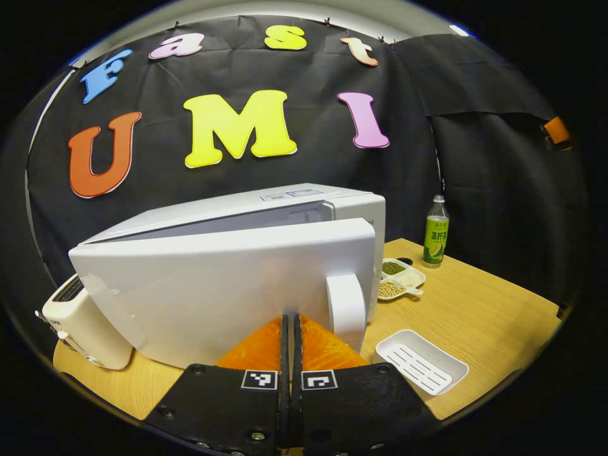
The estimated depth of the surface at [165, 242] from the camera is 11.5 centimetres.
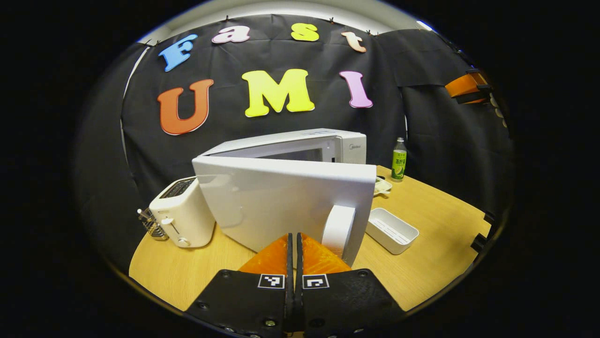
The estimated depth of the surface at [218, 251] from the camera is 27.3 centimetres.
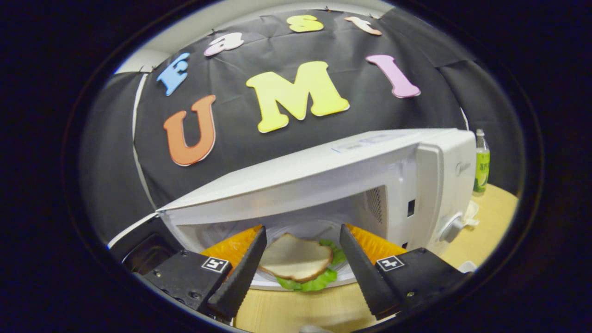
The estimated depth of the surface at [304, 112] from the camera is 49.9 centimetres.
